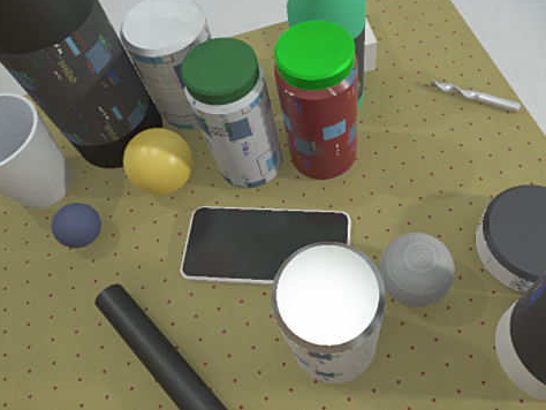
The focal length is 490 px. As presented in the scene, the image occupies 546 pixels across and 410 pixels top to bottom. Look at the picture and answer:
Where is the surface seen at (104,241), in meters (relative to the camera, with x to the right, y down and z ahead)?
(-0.152, 0.032, 0.456)

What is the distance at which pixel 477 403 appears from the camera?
13.82 inches

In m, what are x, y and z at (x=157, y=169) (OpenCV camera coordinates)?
(-0.098, -0.030, 0.424)

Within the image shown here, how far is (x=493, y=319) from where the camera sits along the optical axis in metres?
0.38

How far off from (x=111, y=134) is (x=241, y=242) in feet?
0.50

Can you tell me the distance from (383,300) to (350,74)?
166 millimetres

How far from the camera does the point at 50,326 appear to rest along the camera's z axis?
426 mm

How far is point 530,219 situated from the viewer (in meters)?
0.37

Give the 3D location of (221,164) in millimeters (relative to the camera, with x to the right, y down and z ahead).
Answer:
(-44, -36, 429)

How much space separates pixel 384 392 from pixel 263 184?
206mm

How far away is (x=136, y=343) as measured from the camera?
1.257 ft

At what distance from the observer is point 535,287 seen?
297 millimetres

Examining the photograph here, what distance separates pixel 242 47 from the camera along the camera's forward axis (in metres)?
0.36

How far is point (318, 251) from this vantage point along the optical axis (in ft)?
0.96

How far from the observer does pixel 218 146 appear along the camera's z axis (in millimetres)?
401

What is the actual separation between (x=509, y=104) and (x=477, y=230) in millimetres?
143
